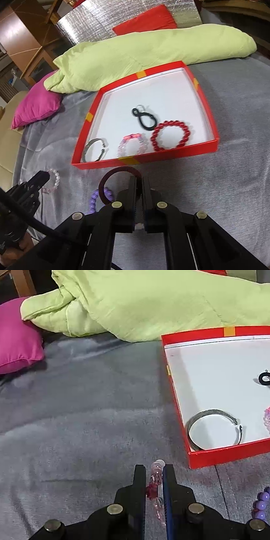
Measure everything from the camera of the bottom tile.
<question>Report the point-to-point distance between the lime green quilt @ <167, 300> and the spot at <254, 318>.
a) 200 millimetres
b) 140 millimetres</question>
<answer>a</answer>
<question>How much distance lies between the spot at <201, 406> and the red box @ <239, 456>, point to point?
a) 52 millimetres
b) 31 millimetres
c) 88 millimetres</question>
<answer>c</answer>
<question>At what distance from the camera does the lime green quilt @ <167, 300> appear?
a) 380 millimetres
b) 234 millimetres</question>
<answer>a</answer>
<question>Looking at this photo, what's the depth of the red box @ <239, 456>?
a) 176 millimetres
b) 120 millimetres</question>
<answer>a</answer>
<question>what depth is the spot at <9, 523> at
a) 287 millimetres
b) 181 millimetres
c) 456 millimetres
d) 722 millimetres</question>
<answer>b</answer>
